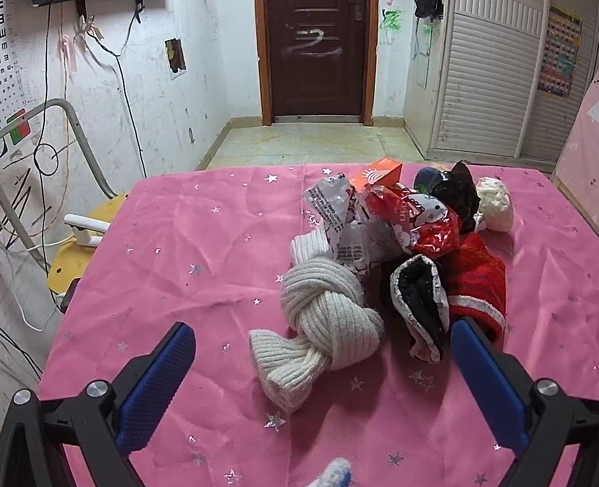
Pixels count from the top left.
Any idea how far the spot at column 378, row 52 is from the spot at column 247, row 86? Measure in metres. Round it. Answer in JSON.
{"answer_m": 1.0}
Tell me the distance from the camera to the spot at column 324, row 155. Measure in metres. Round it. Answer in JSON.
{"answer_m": 2.0}
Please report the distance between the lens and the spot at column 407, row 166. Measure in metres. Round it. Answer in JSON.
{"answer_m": 0.4}
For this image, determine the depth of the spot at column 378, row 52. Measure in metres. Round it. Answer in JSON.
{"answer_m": 1.9}
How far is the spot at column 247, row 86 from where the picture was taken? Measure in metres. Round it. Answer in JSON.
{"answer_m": 2.2}
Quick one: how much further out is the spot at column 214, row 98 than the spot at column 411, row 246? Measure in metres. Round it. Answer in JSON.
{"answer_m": 1.8}
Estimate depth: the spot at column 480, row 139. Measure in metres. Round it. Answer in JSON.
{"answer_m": 1.7}
